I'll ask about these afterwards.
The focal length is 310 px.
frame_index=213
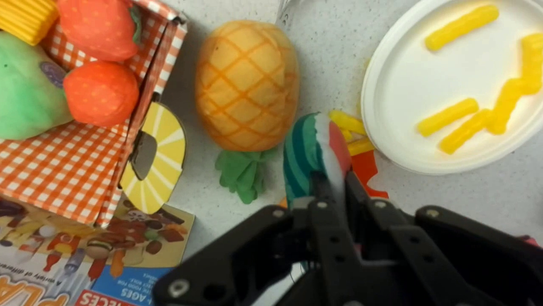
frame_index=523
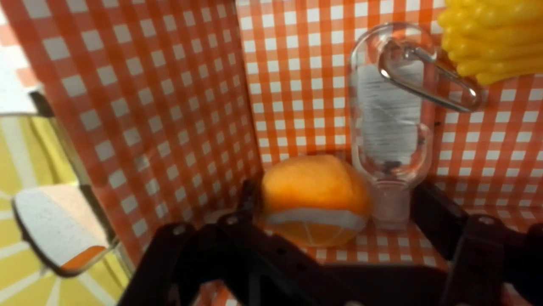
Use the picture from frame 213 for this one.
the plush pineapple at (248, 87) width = 7 centimetres
